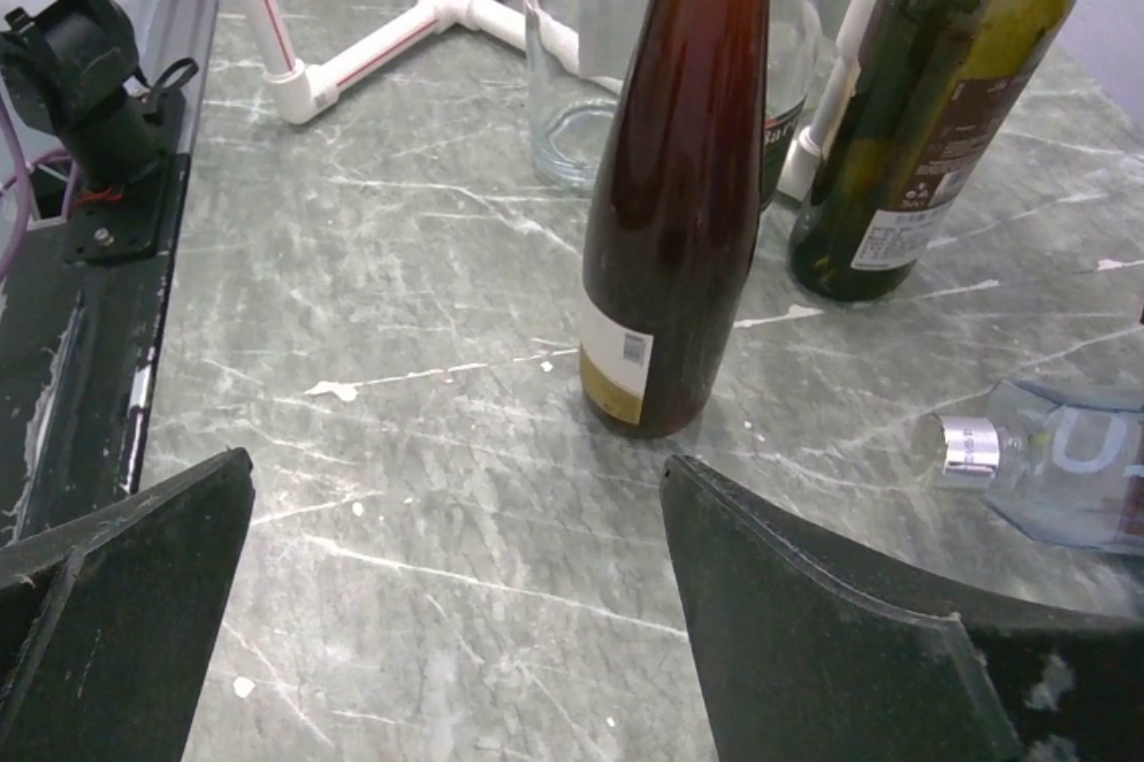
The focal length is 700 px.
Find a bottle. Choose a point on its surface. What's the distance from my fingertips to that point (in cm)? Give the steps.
Where the fingertips would meet: pixel (452, 472), depth: about 14.9 cm
Bottle: pixel (674, 200), depth: about 26.5 cm
Ahead = object depth - fingertip depth = 26.5 - 14.9 = 11.6 cm
Right of the fingertips: about 8.0 cm
Down from the fingertips: about -8.8 cm
Straight-line distance = sqrt(ahead^2 + right^2 + down^2) = sqrt(11.6^2 + 8.0^2 + (-8.8)^2) = 16.6 cm
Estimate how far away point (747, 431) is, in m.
0.399
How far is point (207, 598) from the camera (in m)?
0.127
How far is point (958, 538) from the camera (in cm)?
35.5
